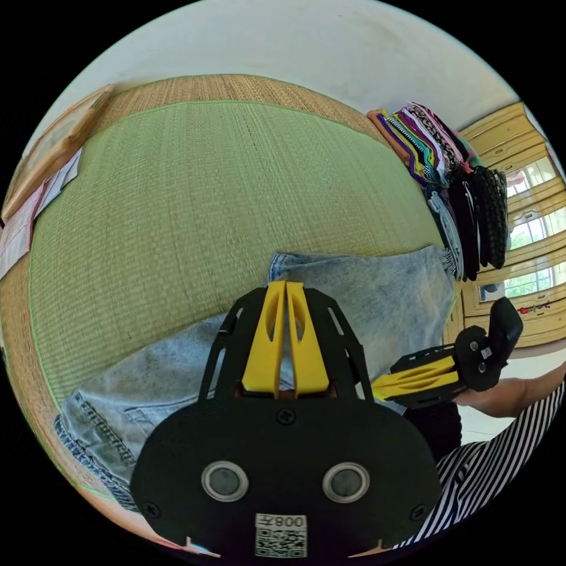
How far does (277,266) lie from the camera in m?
0.256

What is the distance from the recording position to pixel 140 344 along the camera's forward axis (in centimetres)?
17.0

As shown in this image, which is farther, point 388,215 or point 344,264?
point 388,215

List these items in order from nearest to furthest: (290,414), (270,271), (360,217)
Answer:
1. (290,414)
2. (270,271)
3. (360,217)

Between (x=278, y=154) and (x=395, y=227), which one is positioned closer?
(x=278, y=154)

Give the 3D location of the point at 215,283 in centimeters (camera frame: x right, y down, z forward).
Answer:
(-9.5, 0.0, 22.8)

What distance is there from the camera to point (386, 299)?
327 millimetres

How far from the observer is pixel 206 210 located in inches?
9.47

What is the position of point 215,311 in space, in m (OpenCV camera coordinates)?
(-0.093, 0.038, 0.221)

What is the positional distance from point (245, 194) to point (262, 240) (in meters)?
0.092

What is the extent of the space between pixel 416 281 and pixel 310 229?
1.136 feet

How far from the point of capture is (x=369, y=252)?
1.179 feet

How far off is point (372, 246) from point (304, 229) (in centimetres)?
18.6

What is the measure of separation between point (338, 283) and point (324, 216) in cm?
14.4

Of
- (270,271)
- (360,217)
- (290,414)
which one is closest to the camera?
(290,414)

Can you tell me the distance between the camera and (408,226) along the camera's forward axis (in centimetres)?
47.4

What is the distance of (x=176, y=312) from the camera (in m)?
0.200

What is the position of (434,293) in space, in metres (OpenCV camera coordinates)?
(0.532, 0.032, 0.447)

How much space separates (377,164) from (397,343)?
0.624m

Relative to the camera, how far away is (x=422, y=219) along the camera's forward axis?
0.556m

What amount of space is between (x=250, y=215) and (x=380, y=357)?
362mm

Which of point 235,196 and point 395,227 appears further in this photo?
point 395,227

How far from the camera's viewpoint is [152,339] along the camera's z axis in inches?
7.03
